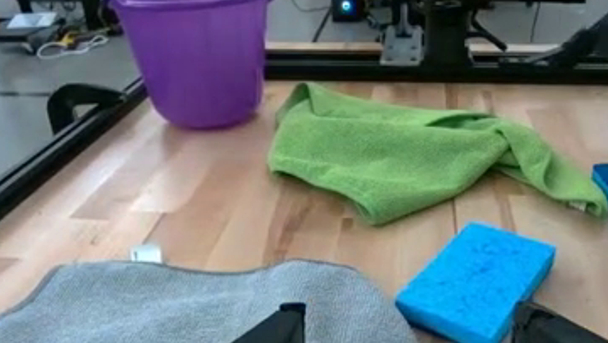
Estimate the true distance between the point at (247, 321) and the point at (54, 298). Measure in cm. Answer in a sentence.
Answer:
It comes to 12.9 cm.
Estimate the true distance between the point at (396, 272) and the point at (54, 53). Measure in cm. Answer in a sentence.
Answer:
It comes to 402.3 cm.
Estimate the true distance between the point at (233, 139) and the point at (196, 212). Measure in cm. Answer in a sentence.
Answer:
It comes to 13.9 cm.
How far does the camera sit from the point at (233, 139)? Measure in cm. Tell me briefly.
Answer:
About 57.2 cm from the camera.
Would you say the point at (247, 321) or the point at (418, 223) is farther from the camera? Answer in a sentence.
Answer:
That would be the point at (418, 223).
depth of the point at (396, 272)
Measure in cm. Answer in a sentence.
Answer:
I'd say 35.8 cm.
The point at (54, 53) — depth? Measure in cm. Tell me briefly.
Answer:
Roughly 390.8 cm.
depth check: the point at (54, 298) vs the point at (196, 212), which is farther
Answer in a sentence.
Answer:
The point at (196, 212) lies farther out.
